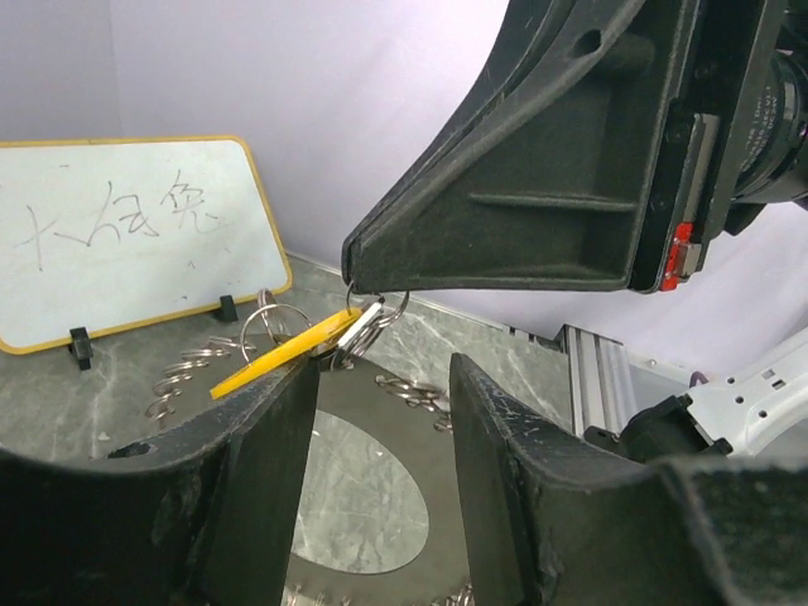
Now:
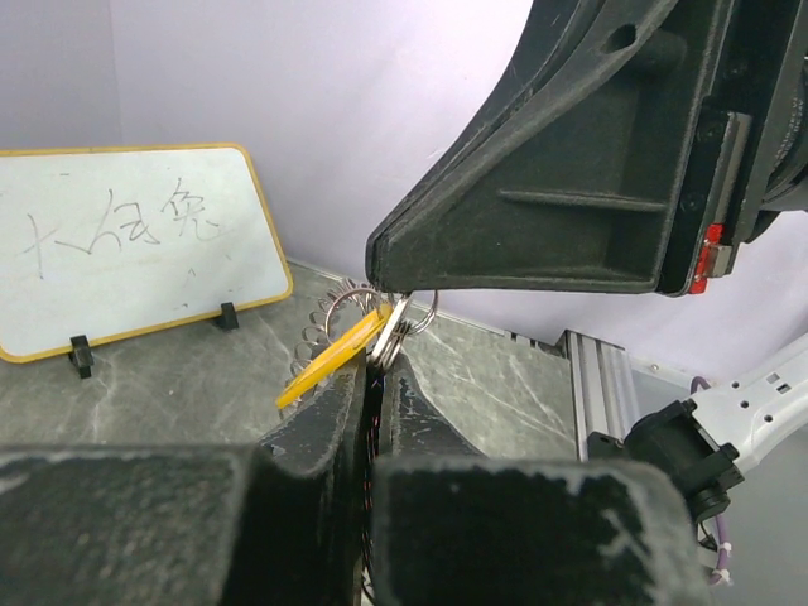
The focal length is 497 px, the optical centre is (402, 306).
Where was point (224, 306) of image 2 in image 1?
[223, 299]
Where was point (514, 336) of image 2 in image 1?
[513, 330]
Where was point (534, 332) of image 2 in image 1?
[533, 327]
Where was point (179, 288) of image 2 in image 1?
[179, 281]
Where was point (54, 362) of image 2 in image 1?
[54, 354]
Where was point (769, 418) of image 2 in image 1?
[764, 414]
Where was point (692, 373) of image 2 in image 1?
[690, 368]
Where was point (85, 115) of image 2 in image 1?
[84, 106]
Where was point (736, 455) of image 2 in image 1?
[730, 449]
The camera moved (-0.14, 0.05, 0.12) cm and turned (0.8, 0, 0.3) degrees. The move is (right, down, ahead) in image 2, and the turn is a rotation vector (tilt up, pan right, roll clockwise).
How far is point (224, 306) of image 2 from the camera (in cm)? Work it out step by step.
Match in image 1: (223, 299)
Lens distortion: small
Corrected for the turn = (223, 299) rotated by (-0.8, 0, -0.3) degrees = (223, 307)
Disparity in x = 223 - 224 = -1 px, too small to triangulate
Estimated depth ≈ 55.5 cm
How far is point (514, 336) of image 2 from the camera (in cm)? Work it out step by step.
Match in image 1: (513, 330)
Lens distortion: small
Corrected for the turn = (513, 330) rotated by (-0.8, 0, -0.3) degrees = (513, 336)
Disparity in x = 513 - 514 = -1 px, too small to triangulate
Estimated depth ≈ 73.5 cm
